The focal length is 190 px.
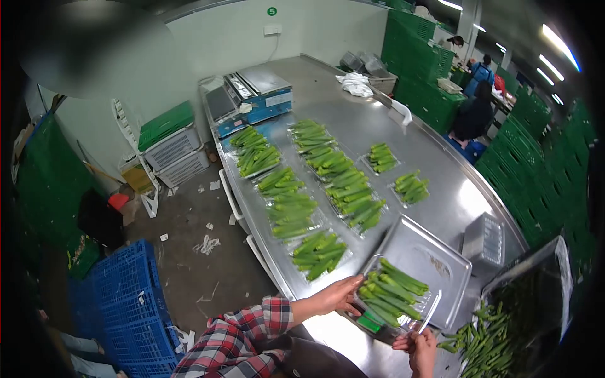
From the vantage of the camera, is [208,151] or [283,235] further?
[208,151]

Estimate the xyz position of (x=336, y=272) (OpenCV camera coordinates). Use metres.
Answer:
(0.090, 0.247, 0.535)

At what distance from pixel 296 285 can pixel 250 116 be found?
77.8 centimetres

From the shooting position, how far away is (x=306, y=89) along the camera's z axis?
138.5 cm

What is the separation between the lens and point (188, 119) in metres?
1.470

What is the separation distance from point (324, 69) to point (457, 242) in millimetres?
1476

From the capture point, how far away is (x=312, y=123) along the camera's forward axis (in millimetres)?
862

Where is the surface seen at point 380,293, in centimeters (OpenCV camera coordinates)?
(15.0, 21.0, 33.2)

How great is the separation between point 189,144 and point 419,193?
1713mm

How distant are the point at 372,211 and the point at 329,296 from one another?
35.6 cm

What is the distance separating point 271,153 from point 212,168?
4.284ft

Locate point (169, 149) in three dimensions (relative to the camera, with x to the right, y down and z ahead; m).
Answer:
(-1.185, -0.348, 1.354)

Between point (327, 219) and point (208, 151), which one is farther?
point (208, 151)

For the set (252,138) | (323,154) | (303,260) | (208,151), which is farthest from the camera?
(208,151)

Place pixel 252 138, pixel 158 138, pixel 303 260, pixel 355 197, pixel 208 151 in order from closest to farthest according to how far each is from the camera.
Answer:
1. pixel 303 260
2. pixel 355 197
3. pixel 252 138
4. pixel 158 138
5. pixel 208 151

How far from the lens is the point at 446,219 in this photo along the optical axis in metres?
0.645

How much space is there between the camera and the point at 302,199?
599mm

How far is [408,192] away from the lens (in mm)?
669

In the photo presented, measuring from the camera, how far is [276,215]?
58.9 cm

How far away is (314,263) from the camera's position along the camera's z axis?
0.531 meters

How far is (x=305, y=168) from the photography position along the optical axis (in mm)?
791

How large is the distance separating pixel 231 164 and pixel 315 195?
14.99 inches

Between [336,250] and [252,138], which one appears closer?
[336,250]
